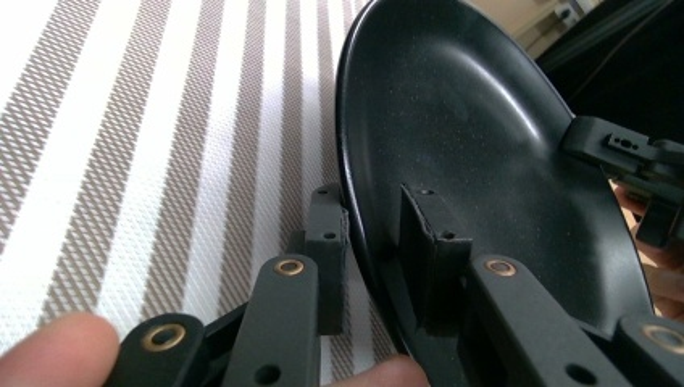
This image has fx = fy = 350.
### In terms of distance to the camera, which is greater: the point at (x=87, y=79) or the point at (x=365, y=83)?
the point at (x=365, y=83)

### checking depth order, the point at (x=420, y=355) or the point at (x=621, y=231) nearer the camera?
the point at (x=420, y=355)

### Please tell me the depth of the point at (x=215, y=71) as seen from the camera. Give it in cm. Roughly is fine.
15 centimetres

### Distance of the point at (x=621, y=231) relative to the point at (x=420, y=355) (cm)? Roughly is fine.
19 centimetres

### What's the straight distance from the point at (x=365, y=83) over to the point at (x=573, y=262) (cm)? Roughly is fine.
15 centimetres

